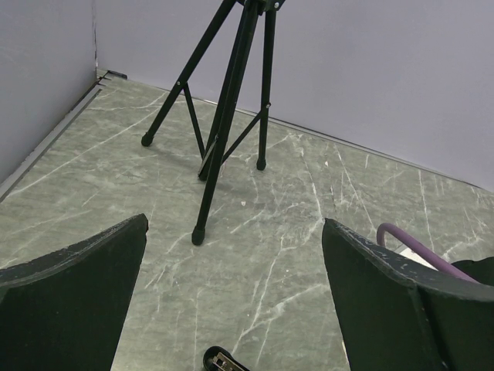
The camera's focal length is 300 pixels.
Query: Determine if the thin grey strip at column 25, row 169 is positioned left of the end effector.
Result: yes
Query: The tripod, relative to the gripper: left side or right side?
Result: left
Query: remaining end effector advance to the thin grey strip at column 25, row 169?
Result: 22.0 centimetres
